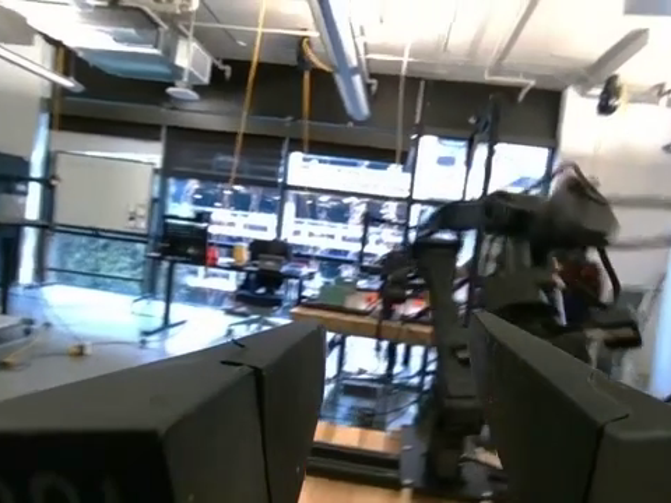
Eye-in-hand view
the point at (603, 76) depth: 401.5 cm
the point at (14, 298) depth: 431.6 cm
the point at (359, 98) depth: 430.2 cm
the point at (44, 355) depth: 337.0 cm
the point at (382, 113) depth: 475.3 cm
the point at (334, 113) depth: 478.7 cm
